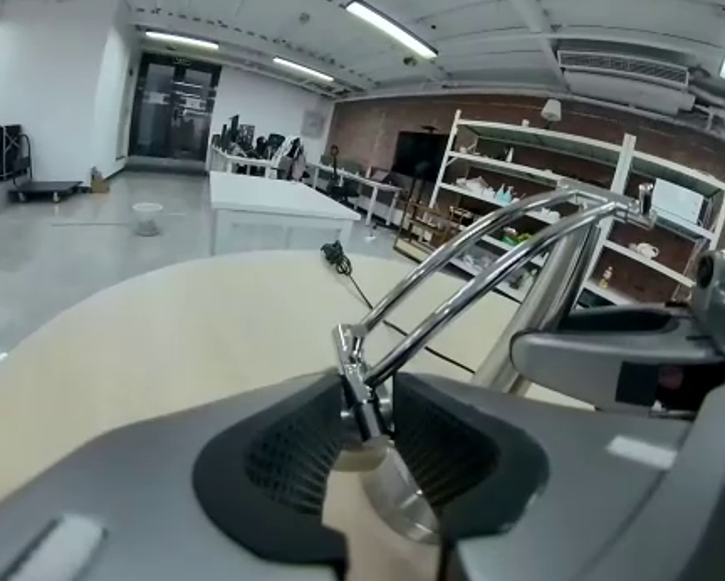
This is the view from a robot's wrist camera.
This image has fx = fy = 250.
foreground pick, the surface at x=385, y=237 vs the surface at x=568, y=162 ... the surface at x=568, y=162
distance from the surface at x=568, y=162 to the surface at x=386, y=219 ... 3.23 meters
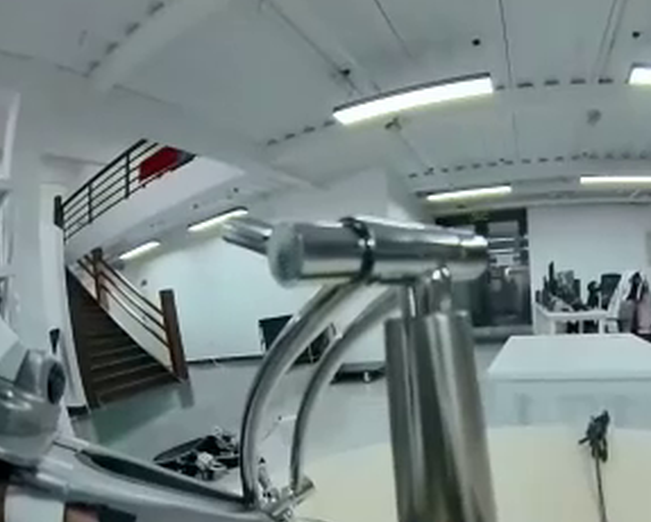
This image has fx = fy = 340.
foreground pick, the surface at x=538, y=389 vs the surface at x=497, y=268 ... the surface at x=538, y=389
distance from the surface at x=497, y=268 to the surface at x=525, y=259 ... 0.46 meters
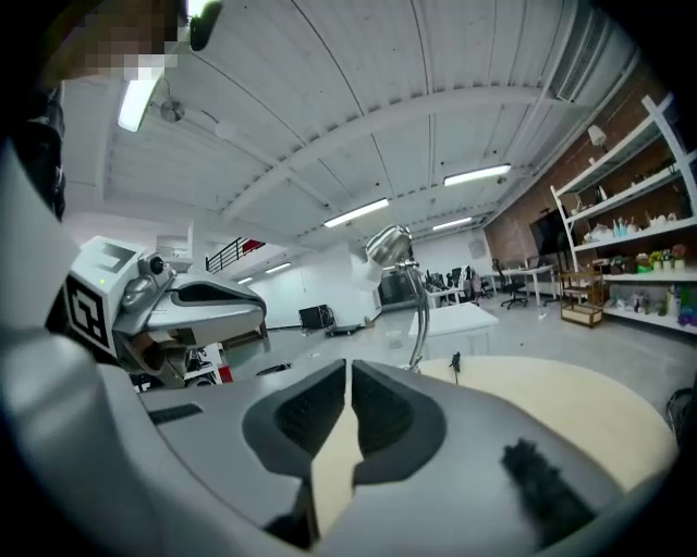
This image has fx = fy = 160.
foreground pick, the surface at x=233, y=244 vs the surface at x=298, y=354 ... the surface at x=298, y=354
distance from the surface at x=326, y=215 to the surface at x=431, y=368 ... 3.80 meters
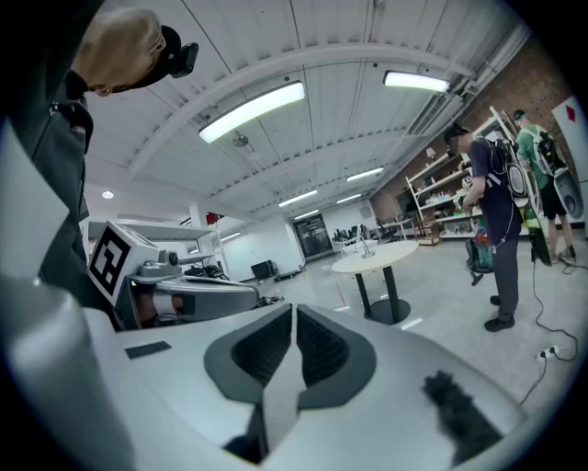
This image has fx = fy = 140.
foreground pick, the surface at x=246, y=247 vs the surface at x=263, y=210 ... the surface at x=263, y=210
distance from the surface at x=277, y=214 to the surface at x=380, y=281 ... 4.93 meters
